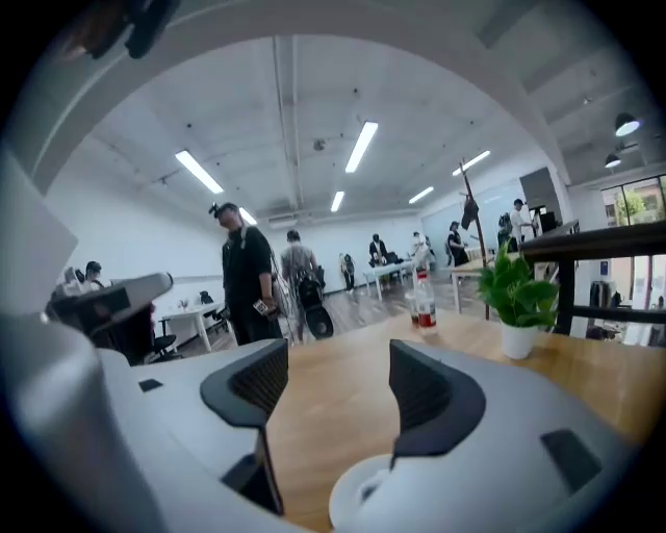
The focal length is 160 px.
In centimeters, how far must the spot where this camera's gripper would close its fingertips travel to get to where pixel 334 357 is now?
50.9

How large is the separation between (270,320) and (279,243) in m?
5.03

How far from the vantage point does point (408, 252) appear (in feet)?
21.46

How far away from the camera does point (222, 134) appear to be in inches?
69.74

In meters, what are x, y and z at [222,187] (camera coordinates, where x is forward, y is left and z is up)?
(2.377, 2.131, 1.427)

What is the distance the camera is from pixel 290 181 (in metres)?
3.86

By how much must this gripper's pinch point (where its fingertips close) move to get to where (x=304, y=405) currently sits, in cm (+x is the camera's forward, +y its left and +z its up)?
(20.9, 7.5, -30.5)

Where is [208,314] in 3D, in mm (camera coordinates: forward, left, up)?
(3158, 3164, -1246)

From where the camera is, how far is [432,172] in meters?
4.67

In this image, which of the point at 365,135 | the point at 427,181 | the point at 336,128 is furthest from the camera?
the point at 427,181

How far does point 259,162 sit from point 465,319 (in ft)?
13.02

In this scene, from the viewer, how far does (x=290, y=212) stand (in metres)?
5.32

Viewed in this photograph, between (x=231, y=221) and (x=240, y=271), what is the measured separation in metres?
0.46

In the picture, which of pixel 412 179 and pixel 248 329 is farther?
pixel 412 179

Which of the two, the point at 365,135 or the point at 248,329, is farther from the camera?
the point at 365,135

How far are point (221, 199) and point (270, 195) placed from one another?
1.40 meters

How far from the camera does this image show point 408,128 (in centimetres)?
264.4

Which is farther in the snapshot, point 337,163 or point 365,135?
point 337,163

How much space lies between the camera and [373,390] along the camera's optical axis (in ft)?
1.10

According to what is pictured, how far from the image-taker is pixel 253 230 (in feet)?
4.03

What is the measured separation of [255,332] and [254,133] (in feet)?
9.81

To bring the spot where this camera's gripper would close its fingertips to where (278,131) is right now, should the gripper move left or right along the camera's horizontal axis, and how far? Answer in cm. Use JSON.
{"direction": "left", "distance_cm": 100.1}

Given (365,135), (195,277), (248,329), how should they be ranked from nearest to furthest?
(248,329)
(365,135)
(195,277)

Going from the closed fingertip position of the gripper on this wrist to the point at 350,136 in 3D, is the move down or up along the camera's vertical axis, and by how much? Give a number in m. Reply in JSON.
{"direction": "up", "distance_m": 2.782}

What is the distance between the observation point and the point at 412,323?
2.141 feet

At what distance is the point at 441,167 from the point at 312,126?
4592 millimetres

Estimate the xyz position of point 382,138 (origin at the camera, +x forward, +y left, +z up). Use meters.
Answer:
(2.970, -1.046, 2.881)
